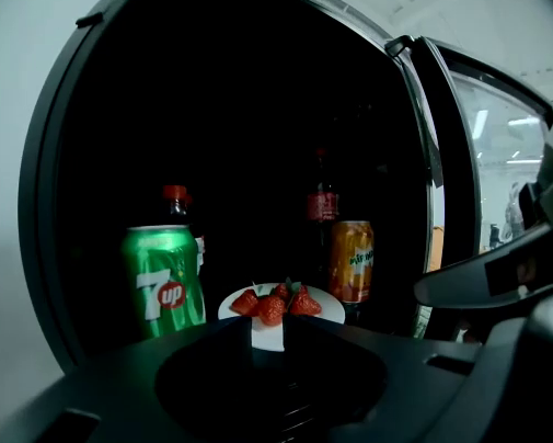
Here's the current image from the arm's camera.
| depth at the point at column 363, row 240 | 20 centimeters. |
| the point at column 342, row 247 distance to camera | 21 centimeters. |
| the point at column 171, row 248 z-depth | 10 centimeters. |
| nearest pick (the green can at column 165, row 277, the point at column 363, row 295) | The green can at column 165, row 277. |
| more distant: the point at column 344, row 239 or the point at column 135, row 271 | The point at column 344, row 239. |
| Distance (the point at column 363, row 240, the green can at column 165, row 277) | 21 centimeters. |
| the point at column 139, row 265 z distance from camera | 8 centimeters. |
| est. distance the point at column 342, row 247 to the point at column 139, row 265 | 21 centimeters. |
